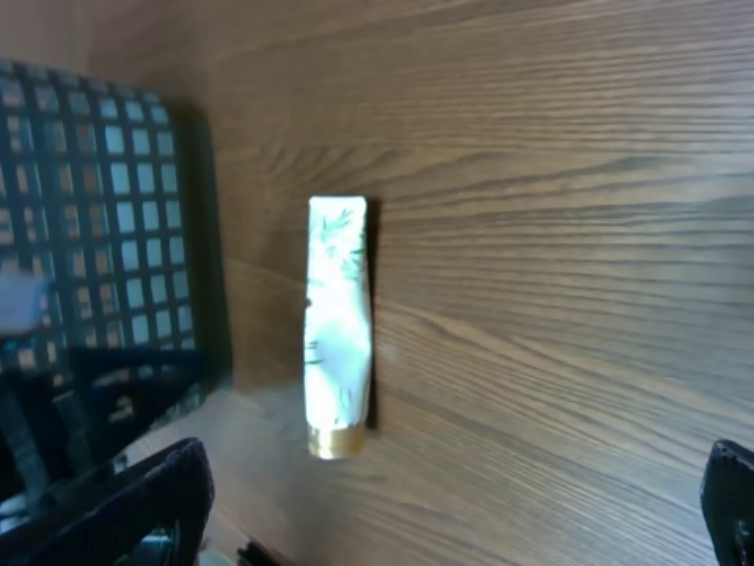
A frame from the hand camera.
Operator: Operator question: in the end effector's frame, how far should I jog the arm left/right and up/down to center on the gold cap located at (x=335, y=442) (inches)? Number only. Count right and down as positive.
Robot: -4, 9
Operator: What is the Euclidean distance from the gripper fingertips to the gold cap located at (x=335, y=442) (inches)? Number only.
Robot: 14
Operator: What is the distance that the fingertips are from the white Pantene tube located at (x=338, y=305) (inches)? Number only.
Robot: 12
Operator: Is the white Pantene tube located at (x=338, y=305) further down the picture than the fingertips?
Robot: no
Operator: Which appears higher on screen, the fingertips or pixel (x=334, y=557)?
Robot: the fingertips
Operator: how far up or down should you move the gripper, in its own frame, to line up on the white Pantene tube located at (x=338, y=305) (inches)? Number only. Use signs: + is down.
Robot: 4
